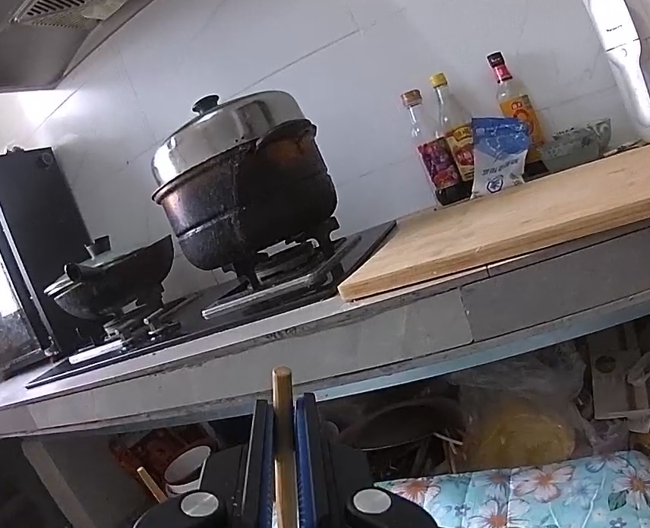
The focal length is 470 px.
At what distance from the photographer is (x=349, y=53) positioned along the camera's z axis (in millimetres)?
949

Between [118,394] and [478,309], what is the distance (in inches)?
20.27

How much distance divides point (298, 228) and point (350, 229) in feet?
1.247

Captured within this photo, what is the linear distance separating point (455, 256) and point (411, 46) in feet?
2.149

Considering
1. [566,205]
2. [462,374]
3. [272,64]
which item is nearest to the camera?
[566,205]

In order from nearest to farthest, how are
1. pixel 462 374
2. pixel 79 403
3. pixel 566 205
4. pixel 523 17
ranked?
pixel 566 205
pixel 462 374
pixel 79 403
pixel 523 17

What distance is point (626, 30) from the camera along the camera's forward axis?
0.529m

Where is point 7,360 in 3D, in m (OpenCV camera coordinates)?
(-1.045, 0.305, 1.261)

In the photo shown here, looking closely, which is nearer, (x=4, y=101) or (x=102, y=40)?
(x=102, y=40)

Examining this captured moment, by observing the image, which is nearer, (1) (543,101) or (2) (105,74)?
(1) (543,101)

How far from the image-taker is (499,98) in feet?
2.798

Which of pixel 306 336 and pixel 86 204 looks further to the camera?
pixel 86 204

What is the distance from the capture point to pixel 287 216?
0.668 meters

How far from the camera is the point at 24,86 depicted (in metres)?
1.108

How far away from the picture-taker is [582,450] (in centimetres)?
60.5

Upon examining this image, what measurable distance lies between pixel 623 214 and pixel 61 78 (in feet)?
4.870

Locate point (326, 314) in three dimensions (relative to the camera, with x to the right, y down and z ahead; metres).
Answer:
(0.001, 0.052, 0.489)

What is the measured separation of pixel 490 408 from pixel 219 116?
602 mm

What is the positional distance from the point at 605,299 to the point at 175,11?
1147mm

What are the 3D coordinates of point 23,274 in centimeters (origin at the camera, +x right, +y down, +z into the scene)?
(-80.5, 1.6, 107.0)

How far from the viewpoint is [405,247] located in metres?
0.561

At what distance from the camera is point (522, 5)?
2.627 ft

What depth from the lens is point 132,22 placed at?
1090 mm
